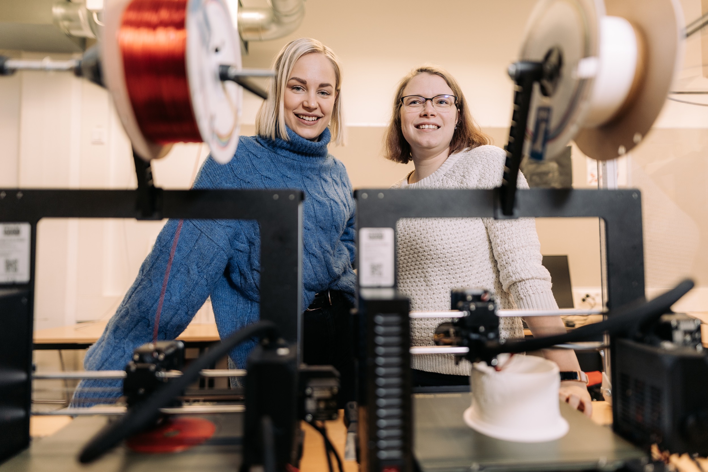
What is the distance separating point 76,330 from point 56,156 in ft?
3.82

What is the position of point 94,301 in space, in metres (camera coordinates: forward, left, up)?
(2.79, 1.74, -0.44)

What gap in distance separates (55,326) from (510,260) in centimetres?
295

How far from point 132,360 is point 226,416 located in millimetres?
172

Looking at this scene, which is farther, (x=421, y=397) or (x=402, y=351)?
(x=421, y=397)

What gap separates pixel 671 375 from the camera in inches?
19.6

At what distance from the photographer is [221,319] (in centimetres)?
113

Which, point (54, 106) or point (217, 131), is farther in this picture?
point (54, 106)

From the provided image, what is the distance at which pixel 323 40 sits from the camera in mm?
2875

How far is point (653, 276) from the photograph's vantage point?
143 centimetres

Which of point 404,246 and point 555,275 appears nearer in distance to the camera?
point 404,246

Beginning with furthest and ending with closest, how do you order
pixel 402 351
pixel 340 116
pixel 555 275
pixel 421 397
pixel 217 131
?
pixel 555 275, pixel 340 116, pixel 421 397, pixel 217 131, pixel 402 351

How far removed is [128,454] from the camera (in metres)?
0.56

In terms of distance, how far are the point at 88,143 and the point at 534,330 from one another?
293cm

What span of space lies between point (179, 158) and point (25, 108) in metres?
1.01

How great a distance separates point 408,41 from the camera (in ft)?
9.50

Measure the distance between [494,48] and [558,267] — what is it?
1.57 metres

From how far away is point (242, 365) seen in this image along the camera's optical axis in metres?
1.08

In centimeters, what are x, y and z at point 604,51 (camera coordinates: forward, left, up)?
(51, -30, 22)

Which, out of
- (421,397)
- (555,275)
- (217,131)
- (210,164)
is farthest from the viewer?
(555,275)

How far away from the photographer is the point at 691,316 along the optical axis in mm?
589

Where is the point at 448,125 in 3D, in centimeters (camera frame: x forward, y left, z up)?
(137, -31, 36)

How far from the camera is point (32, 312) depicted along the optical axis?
2.16 feet
